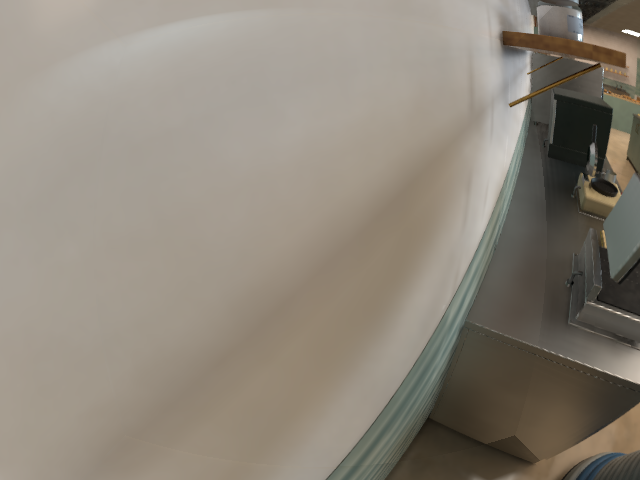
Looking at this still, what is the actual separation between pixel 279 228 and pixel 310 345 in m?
0.071

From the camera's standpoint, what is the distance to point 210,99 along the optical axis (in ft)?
0.226

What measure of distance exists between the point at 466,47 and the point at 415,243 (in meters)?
0.210

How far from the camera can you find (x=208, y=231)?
0.082 m

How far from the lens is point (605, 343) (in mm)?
505

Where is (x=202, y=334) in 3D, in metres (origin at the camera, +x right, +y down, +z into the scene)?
(-0.040, 0.032, 0.089)

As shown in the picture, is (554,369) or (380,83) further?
(554,369)

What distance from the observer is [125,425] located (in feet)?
0.227

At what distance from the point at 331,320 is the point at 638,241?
80.5cm

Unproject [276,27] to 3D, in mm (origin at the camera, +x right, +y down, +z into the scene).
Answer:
(-14, -69, 75)

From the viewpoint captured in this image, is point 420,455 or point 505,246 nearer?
point 505,246

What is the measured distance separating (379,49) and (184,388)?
169 mm

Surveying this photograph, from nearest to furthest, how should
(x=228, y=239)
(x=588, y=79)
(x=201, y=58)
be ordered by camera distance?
(x=201, y=58), (x=228, y=239), (x=588, y=79)

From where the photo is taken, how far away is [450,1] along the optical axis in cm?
17.0

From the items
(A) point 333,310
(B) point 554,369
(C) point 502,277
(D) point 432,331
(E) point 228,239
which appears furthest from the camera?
(C) point 502,277

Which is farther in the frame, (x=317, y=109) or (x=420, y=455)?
(x=420, y=455)

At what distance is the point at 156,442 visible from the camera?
0.080m

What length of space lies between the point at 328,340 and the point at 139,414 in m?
0.106

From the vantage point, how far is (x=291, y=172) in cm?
10.0

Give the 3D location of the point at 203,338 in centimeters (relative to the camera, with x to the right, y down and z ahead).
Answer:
(-4.0, 3.4, 9.0)

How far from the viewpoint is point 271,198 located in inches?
3.82

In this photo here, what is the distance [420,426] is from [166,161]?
1.498 m

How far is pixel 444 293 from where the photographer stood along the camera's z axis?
376 millimetres
